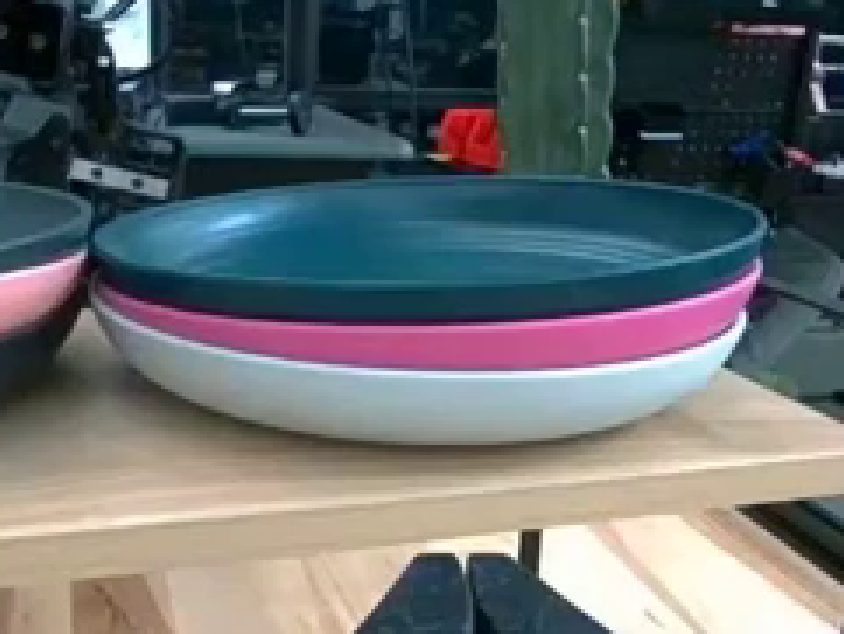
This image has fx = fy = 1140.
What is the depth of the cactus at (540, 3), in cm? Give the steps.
Actual size ≈ 6.3 cm
Edge pixels: (499, 3), (614, 3)
Apparent size = 614 − 499 = 115 px
Distance from the camera = focal length × actual size ÷ apparent size = 1140 × 6.3 ÷ 115 = 62.5 cm
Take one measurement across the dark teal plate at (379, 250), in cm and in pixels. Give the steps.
Actual size ≈ 16.8 cm
Edge pixels: (99, 259), (761, 241)
Apparent size = √((761 − 99)² + (259 − 241)²) = 662 px
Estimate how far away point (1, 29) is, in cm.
56.1
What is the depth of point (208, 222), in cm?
39.4
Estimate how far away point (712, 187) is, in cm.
245.6
